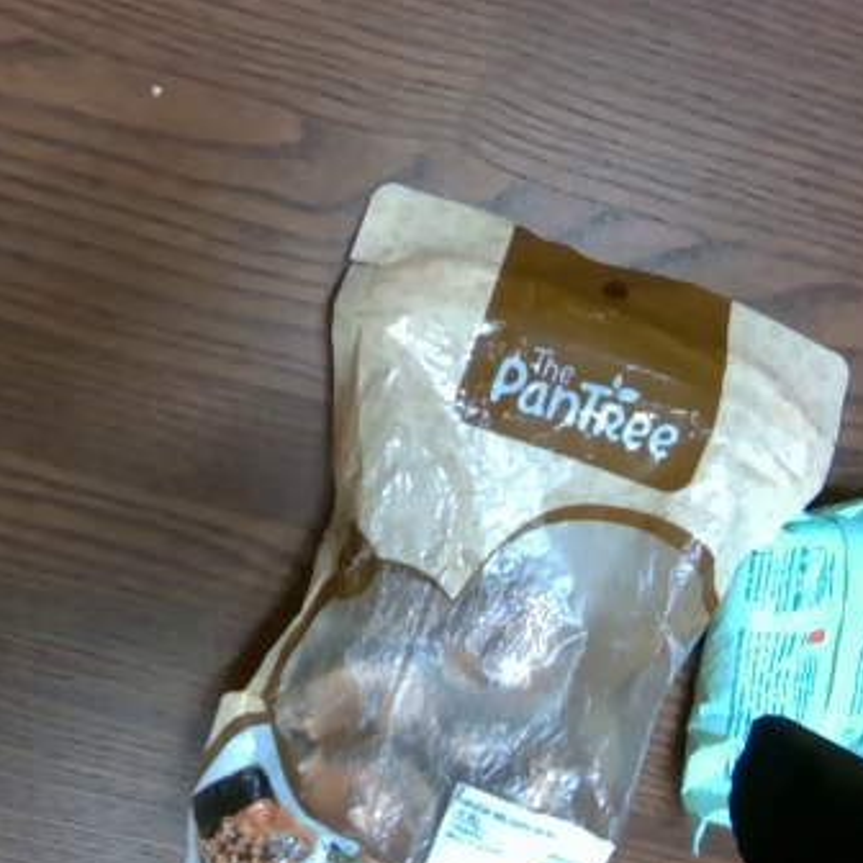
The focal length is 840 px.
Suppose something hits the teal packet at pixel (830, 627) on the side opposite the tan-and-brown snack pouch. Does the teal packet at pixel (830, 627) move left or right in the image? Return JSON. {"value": "left"}
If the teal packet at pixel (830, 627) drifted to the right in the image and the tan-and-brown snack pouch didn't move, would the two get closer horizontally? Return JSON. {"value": "no"}
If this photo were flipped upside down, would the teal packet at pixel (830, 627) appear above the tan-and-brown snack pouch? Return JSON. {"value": "yes"}
